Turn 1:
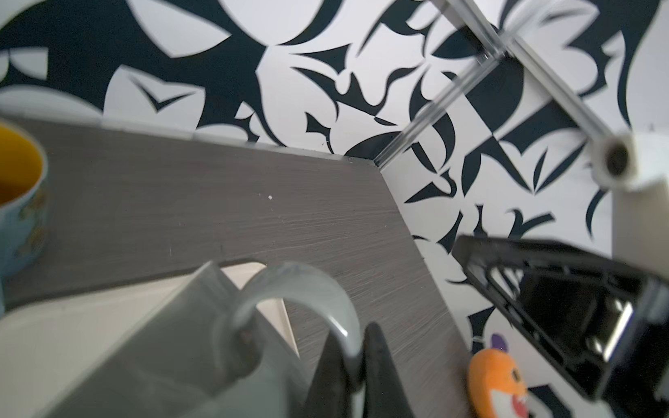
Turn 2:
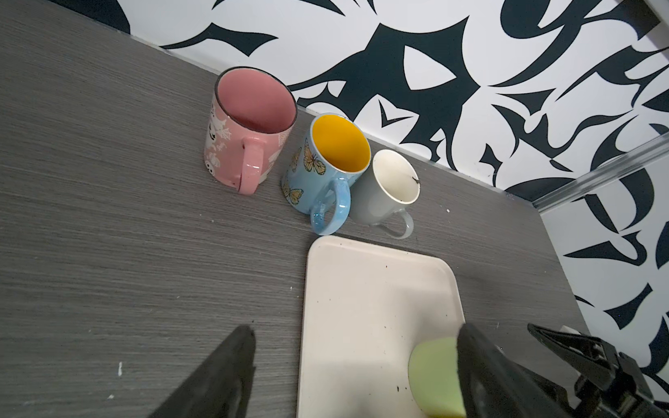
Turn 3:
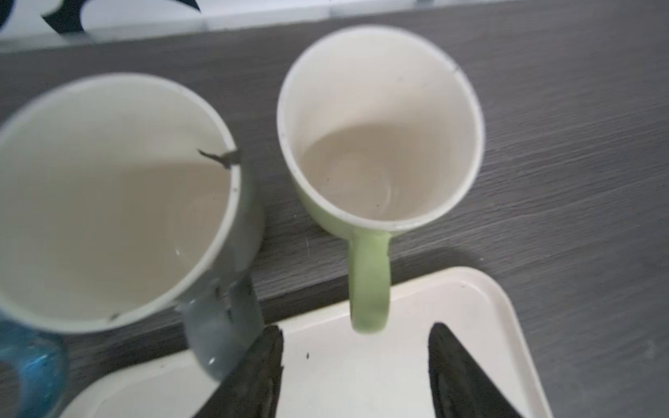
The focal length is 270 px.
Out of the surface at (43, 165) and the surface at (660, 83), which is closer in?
surface at (43, 165)

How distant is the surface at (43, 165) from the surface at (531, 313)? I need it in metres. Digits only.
0.275

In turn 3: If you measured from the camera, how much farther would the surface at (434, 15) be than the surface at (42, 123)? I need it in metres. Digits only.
0.159

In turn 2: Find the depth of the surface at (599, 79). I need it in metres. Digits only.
0.477

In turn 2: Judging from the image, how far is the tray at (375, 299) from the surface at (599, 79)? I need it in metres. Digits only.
0.576

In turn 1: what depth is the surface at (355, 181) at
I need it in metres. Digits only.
0.714

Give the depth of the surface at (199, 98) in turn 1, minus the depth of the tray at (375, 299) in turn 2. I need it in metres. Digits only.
0.061

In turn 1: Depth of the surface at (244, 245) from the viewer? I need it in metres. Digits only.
0.432

